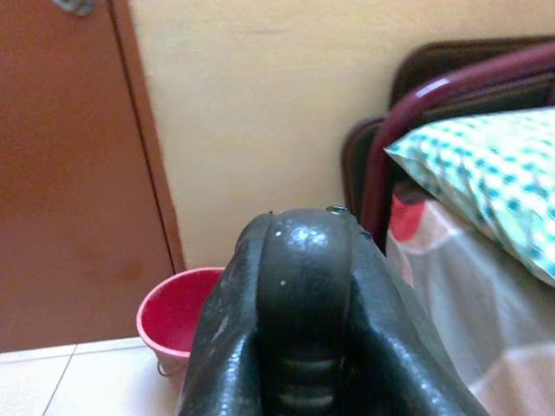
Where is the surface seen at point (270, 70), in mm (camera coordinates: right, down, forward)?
(-20, -278, 743)

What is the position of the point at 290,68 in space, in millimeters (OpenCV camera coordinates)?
(21, -284, 745)

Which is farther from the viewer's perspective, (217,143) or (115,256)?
(115,256)

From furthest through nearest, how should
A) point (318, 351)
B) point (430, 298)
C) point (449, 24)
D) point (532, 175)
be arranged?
point (449, 24)
point (430, 298)
point (532, 175)
point (318, 351)

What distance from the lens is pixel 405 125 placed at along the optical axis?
684 millimetres

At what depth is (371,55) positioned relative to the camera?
746mm

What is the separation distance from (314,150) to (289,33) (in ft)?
0.843

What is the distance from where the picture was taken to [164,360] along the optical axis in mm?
732

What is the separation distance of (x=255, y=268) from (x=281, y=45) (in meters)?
0.731

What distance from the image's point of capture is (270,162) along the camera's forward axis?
84.3 centimetres

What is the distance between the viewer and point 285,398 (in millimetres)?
63

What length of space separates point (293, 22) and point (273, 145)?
0.255m

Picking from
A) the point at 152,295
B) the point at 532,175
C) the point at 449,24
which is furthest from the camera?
the point at 152,295

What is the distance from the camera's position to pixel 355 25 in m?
0.715

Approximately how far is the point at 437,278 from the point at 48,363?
3.463 ft

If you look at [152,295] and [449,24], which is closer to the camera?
[449,24]

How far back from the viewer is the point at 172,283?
88.3 cm

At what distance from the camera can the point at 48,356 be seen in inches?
40.10

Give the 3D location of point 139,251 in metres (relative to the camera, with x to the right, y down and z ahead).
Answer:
(-0.370, 0.126, 0.928)

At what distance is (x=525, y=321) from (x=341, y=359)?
447 millimetres

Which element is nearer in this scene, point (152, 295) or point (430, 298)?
point (430, 298)

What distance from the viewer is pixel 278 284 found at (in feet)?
0.194

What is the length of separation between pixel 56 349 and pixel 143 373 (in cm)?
29.6
